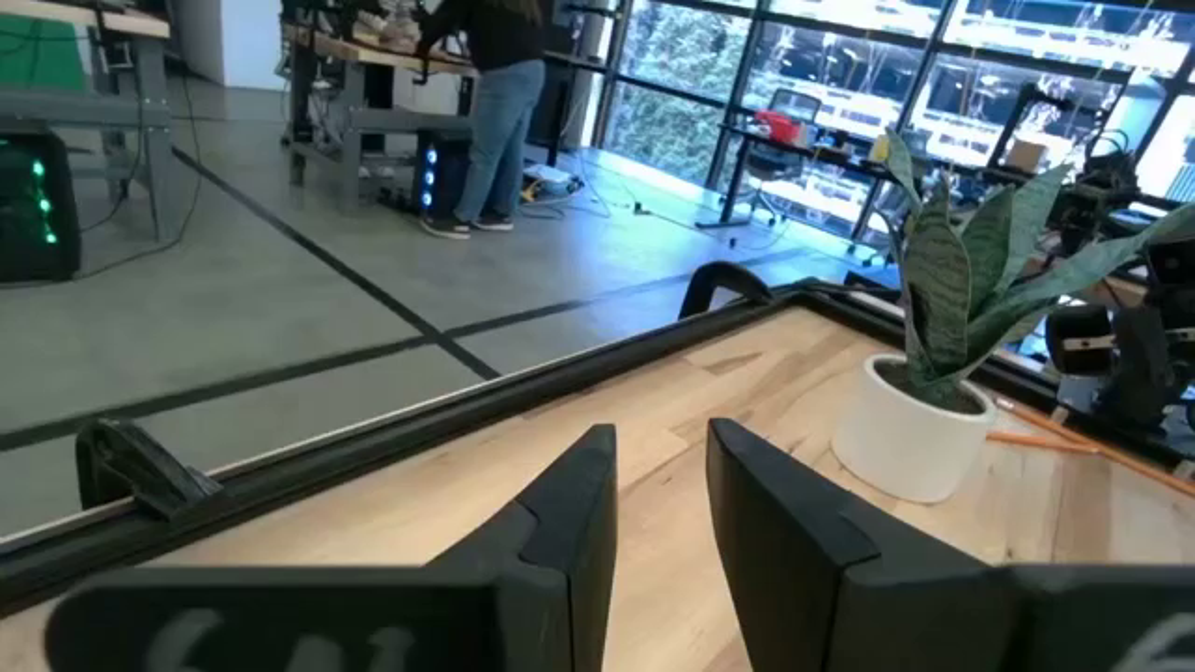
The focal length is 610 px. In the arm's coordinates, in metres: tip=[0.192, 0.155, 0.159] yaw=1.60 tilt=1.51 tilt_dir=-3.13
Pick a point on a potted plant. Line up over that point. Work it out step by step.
Potted plant: pixel (919, 417)
Spot straight below the gripper: below the image
Error right in the image: about 0.238 m
Error up in the image: about 0.270 m
Image right, in the arm's axes = (cos(yaw), sin(yaw)) = (cos(1.60), sin(1.60)) = (-0.029, 1.000)
Image up, in the arm's axes = (-sin(yaw), cos(yaw)) = (-1.000, -0.029)
Move = error right * image right + error up * image up = 0.238 * (-0.029, 1.000) + 0.270 * (-1.000, -0.029) = (-0.277, 0.230) m
Target = tip + move = (0.192, 0.155) + (-0.277, 0.230) = (-0.085, 0.385) m
Length of the move = sqrt((-0.277)^2 + 0.230^2) = 0.360 m
Lined up already (within 0.02 m)? 0.360 >= 0.02, so no
